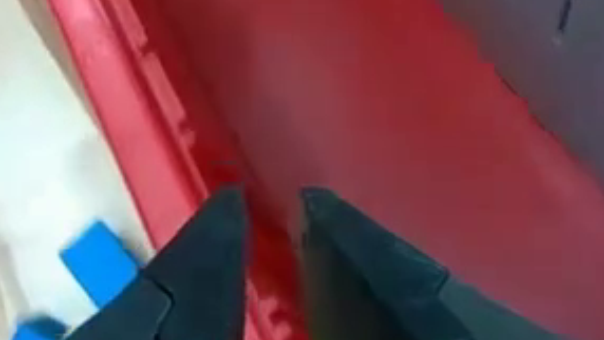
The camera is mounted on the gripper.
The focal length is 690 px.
(1) how far away is point (x=237, y=267) from the camera in this shot
A) 0.05 m B) 0.08 m
Solution: B) 0.08 m
(2) how far away is point (x=309, y=39) from the camera in this shot
A) 0.20 m B) 0.05 m C) 0.43 m D) 0.10 m
Solution: C) 0.43 m
(3) how far away is point (x=55, y=96) from the camera in this shot
A) 0.96 m B) 1.43 m C) 0.43 m D) 0.64 m
Solution: C) 0.43 m
